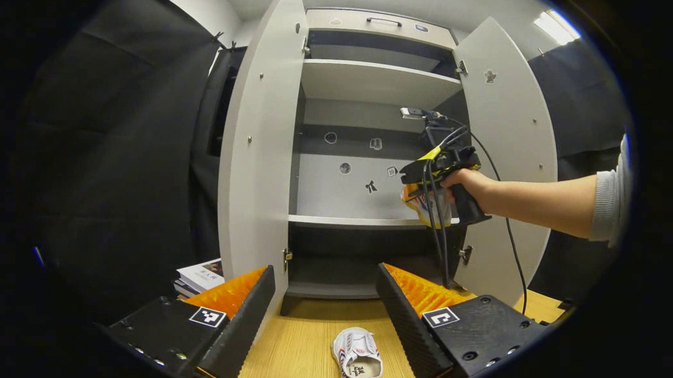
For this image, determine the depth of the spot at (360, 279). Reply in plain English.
I'd estimate 0.517 m.
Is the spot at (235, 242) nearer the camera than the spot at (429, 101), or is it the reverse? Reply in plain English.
The spot at (235, 242) is the nearer one.
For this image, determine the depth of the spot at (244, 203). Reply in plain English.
0.215 m, roughly.
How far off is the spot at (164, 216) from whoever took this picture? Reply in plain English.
About 0.632 m.
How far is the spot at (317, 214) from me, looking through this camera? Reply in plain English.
I'd estimate 0.708 m.
